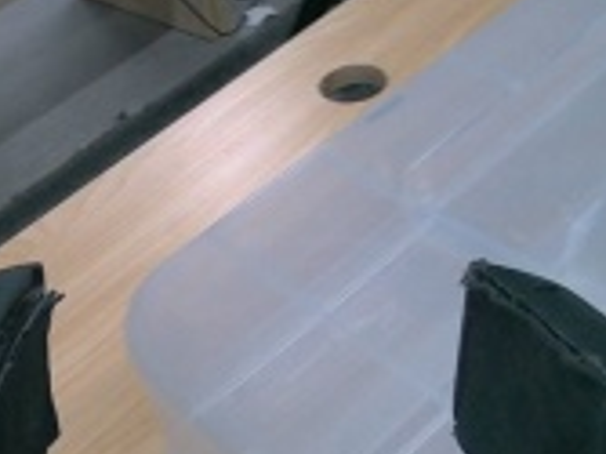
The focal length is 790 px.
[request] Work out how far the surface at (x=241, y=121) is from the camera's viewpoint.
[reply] Approximately 23.1 in.
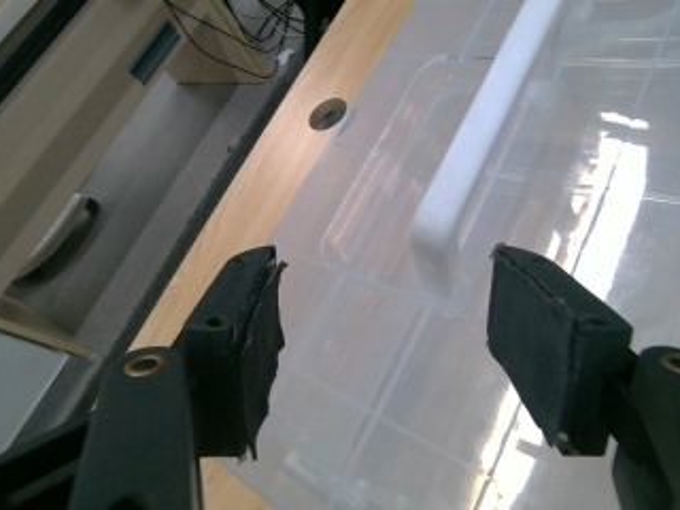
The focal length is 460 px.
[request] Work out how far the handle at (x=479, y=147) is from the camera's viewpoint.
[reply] Approximately 5.6 in.
